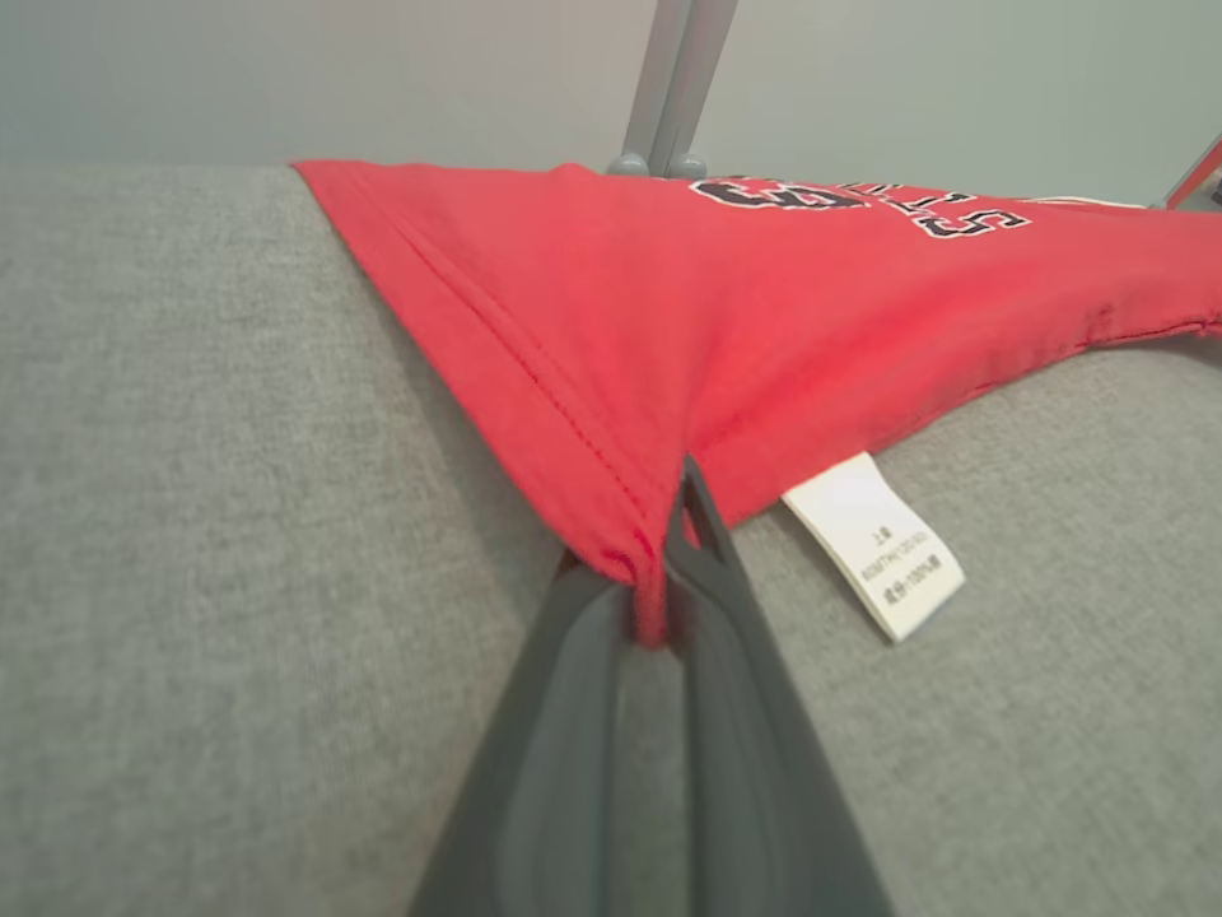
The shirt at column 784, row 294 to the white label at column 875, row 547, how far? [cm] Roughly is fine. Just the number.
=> 7
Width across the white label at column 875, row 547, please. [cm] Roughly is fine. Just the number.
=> 3
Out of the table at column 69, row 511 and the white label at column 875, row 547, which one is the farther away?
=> white label
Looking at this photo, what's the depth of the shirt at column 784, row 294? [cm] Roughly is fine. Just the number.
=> 15
